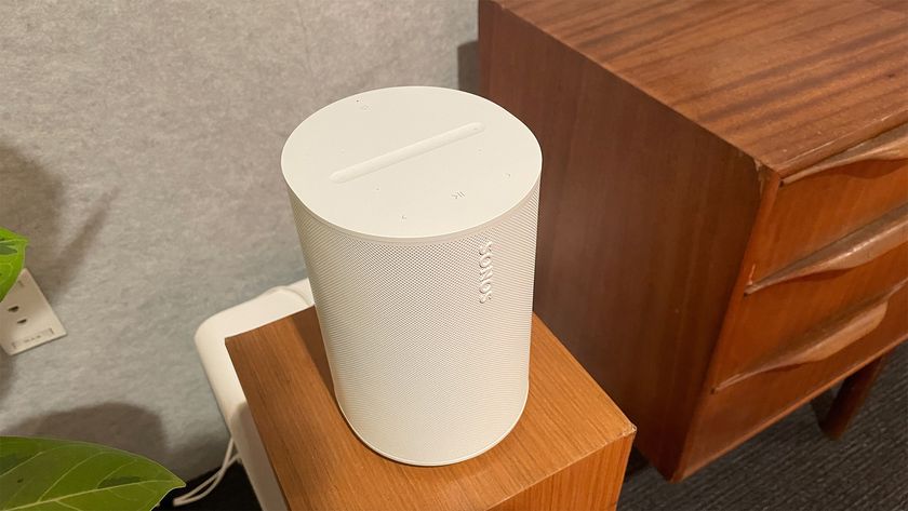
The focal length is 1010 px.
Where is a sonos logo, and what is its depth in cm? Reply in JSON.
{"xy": [485, 272], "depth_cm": 48.5}
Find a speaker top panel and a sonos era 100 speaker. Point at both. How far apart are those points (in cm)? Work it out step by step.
Speaker top panel: pixel (411, 162), depth: about 50.4 cm
Sonos era 100 speaker: pixel (421, 265), depth: about 46.7 cm
Gap in the image plane: about 5.1 cm
Depth gap = 50.4 - 46.7 = 3.7 cm
Total distance = sqrt(gap in the image plane^2 + depth gap^2) = sqrt(5.1^2 + 3.7^2) = 6.3 cm
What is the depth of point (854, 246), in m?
0.663
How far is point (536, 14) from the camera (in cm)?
71.6
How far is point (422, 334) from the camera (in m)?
0.493
